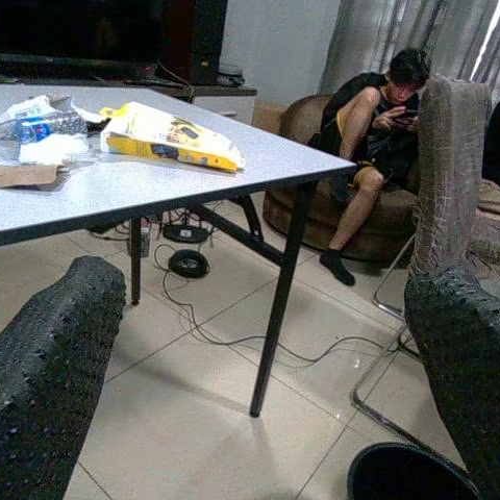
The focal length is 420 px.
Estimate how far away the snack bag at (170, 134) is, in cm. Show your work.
Physical size ≈ 19.0 cm
Endpoints: (107, 125), (232, 144)
Apparent size = √((232 − 107)² + (144 − 125)²) = 126 px
Depth = focal length × physical size ÷ apparent size = 420 × 19.0 ÷ 126 = 63.3 cm
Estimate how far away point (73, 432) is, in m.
0.072
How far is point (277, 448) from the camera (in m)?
1.033
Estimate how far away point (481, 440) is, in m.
0.074
